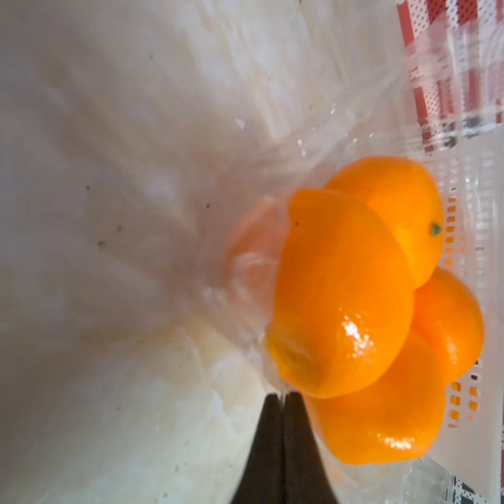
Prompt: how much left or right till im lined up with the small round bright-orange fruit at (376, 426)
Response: About 4.2 centimeters right.

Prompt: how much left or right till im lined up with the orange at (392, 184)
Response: About 5.6 centimeters right.

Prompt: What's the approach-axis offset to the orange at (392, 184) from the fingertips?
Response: I'd say 7.7 centimeters.

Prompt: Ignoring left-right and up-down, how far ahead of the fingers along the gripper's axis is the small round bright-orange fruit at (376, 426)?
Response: Around 1.7 centimeters forward.

